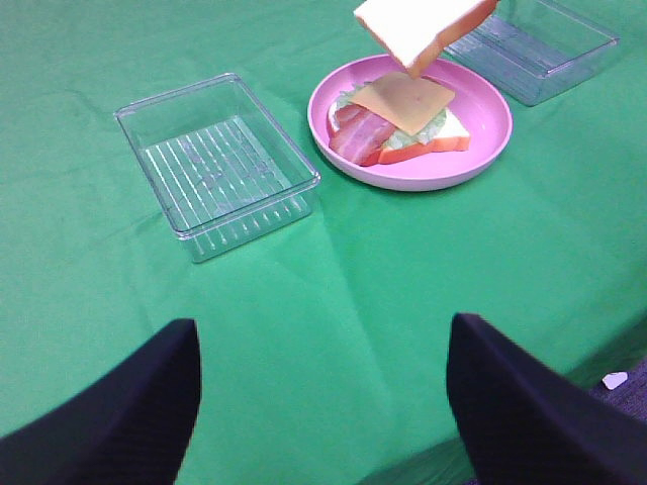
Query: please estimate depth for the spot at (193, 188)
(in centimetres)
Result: 49.5 centimetres
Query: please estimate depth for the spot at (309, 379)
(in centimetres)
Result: 36.8 centimetres
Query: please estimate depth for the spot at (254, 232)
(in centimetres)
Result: 44.6 centimetres
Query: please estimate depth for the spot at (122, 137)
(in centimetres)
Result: 54.6 centimetres
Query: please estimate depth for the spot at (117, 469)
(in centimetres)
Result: 7.5 centimetres
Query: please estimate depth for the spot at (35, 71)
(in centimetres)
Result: 63.0 centimetres
